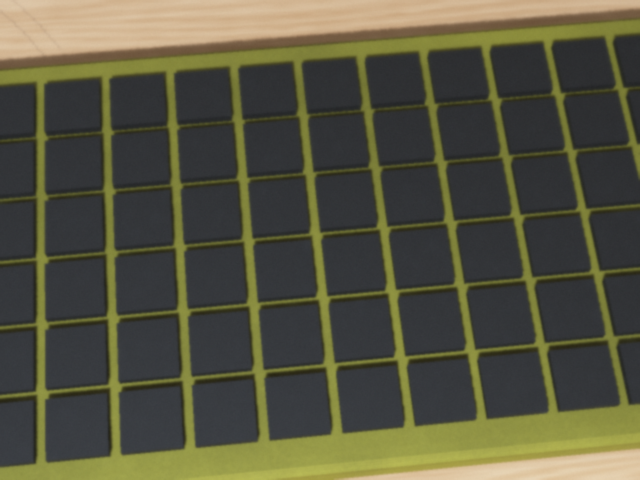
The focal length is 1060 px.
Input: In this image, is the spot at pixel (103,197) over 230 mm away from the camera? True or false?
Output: true
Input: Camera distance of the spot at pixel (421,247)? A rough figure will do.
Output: 294 mm
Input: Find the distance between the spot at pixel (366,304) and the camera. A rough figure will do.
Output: 287 mm
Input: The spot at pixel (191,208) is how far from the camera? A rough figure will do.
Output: 298 mm
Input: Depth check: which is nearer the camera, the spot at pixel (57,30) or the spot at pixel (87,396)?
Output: the spot at pixel (87,396)
